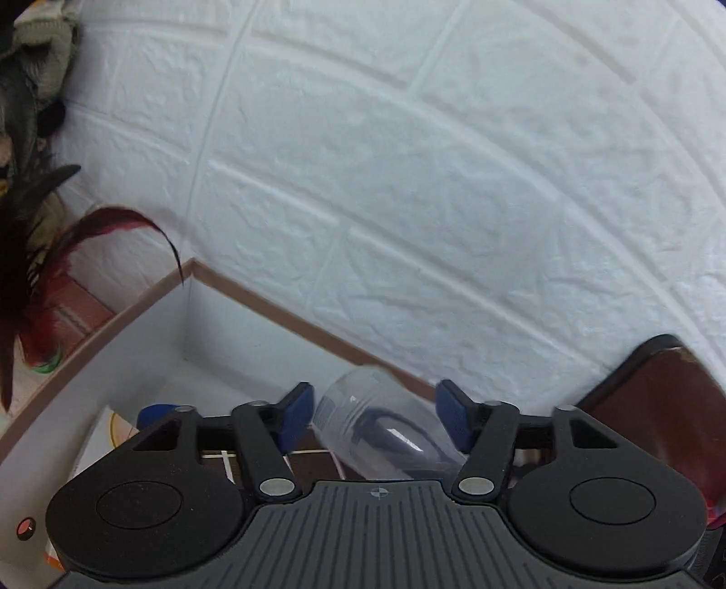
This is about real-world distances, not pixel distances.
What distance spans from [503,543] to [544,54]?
18.7cm

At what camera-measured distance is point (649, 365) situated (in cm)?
18.3

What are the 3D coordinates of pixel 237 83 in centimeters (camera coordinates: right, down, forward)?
(-7.8, -12.6, 14.8)

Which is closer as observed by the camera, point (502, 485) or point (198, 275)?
point (502, 485)

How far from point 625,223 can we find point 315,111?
0.182 metres

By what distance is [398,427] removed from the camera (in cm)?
12.1

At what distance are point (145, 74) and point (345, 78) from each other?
0.143 metres

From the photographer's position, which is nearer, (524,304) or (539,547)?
(539,547)

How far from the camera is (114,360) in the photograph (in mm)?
161

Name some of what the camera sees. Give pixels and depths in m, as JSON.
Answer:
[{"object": "white brick-pattern wall", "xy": [453, 181], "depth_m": 0.163}, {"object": "case", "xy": [363, 421], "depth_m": 0.119}, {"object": "white box", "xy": [150, 326], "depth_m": 0.195}]

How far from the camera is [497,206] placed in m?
0.165

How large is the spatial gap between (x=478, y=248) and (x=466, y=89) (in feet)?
0.284

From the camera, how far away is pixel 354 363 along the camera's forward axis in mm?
236

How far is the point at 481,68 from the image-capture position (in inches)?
4.99

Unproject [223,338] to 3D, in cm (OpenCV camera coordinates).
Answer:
(-12.2, 2.5, 25.2)

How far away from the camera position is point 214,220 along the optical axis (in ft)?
0.657

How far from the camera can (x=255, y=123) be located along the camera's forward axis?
6.34 inches

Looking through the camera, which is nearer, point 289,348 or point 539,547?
point 539,547
